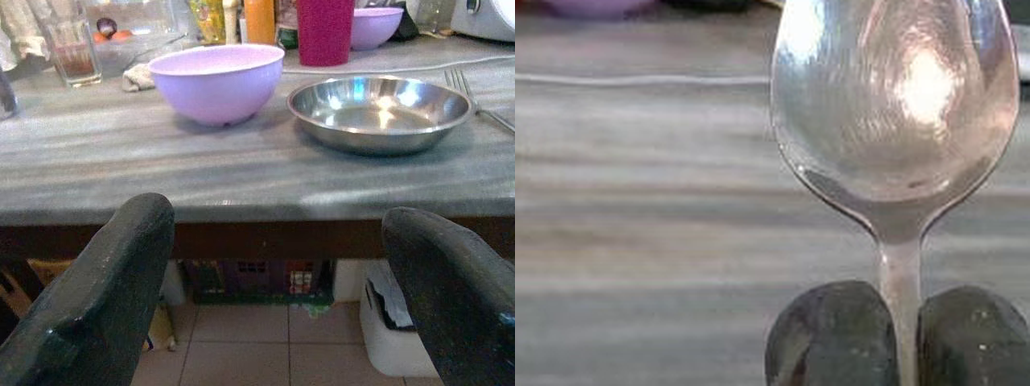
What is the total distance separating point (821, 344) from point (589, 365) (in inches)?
6.92

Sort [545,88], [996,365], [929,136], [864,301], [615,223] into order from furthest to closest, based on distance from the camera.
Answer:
[545,88] > [615,223] > [929,136] > [864,301] > [996,365]

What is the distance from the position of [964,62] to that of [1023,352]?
2.44 inches

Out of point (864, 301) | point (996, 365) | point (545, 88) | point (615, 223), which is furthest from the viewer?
point (545, 88)

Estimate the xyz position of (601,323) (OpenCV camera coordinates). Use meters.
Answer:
(-0.056, 0.042, 0.260)

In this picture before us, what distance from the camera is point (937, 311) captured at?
0.091m

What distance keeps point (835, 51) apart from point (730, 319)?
6.08 inches

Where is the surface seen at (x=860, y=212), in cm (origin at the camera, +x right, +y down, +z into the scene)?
(1.4, 0.3, 12.4)

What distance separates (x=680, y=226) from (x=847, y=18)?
0.685ft

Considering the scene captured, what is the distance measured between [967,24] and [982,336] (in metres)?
0.065

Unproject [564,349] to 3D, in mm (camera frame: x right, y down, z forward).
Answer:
(-64, 48, 245)

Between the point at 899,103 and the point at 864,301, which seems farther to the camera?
the point at 899,103

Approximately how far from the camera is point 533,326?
255 mm

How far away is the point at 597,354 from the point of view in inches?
9.61

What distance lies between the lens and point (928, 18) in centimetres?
12.7

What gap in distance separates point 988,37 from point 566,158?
0.289 metres

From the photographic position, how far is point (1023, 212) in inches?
14.37

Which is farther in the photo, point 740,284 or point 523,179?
point 523,179

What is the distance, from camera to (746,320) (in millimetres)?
265

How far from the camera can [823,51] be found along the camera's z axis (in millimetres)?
129

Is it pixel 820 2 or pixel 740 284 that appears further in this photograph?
pixel 740 284

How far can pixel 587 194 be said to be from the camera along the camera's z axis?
347 millimetres

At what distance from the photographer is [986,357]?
0.236 ft
